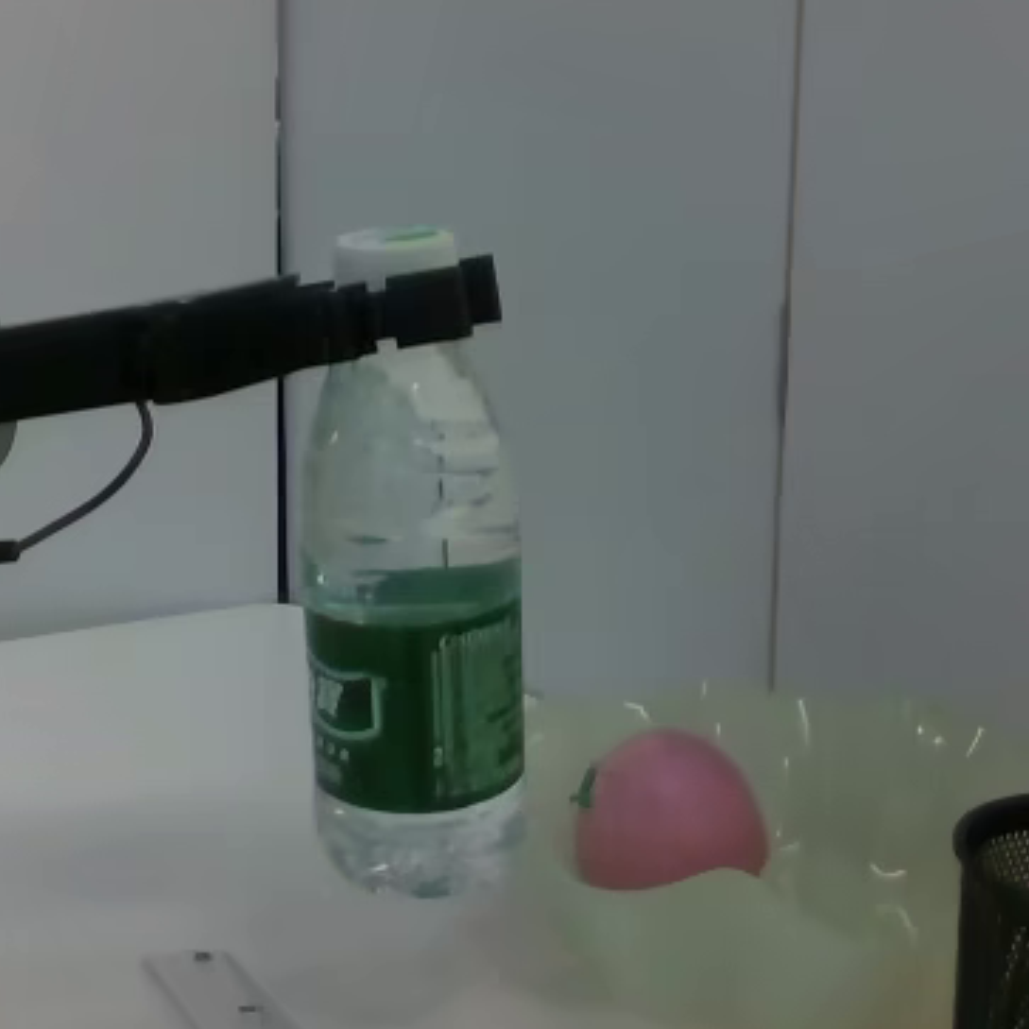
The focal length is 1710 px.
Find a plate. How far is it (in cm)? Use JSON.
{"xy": [846, 902], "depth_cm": 60.8}
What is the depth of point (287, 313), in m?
0.445
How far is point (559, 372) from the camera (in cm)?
81.4
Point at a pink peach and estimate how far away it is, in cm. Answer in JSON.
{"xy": [670, 806], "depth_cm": 57.4}
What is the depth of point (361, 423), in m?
0.439
